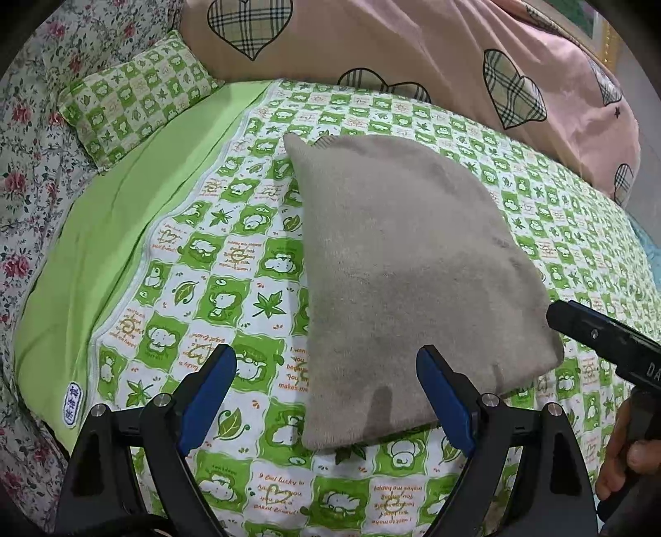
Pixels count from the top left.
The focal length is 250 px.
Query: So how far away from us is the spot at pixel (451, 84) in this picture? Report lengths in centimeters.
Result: 37.4 cm
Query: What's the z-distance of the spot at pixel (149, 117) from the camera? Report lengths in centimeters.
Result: 34.1 cm
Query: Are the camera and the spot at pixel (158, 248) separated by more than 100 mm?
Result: yes
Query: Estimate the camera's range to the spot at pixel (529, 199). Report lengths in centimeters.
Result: 33.4 cm
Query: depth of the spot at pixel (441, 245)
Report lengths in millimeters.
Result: 180 mm
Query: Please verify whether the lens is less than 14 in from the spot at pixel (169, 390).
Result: yes
